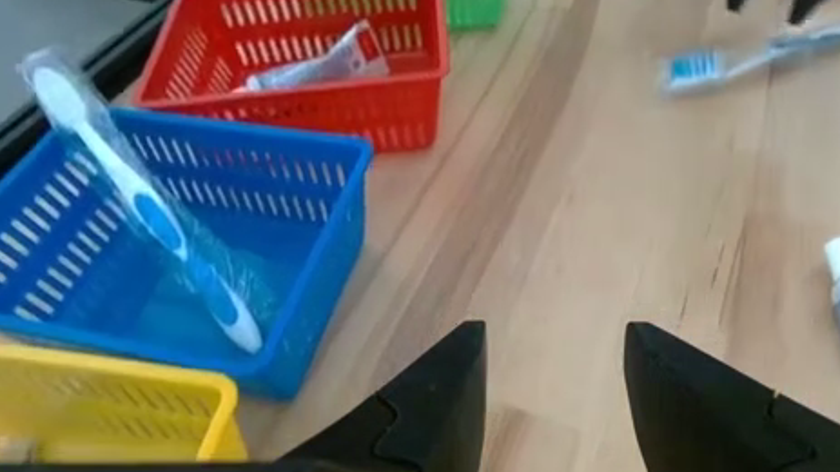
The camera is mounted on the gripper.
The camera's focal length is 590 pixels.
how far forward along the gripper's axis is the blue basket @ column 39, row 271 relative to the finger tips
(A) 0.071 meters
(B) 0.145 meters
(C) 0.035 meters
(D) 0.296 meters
(B) 0.145 meters
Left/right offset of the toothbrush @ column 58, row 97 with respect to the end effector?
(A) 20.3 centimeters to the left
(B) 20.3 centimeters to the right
(A) 20.3 centimeters to the left
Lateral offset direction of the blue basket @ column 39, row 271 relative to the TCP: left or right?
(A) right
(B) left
(B) left
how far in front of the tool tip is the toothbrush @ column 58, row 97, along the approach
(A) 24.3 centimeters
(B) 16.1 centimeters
(B) 16.1 centimeters
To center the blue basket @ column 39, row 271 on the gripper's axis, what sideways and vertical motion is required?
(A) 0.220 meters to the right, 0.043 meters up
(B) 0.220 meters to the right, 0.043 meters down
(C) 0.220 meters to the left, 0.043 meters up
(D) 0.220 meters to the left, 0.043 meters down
(D) 0.220 meters to the left, 0.043 meters down
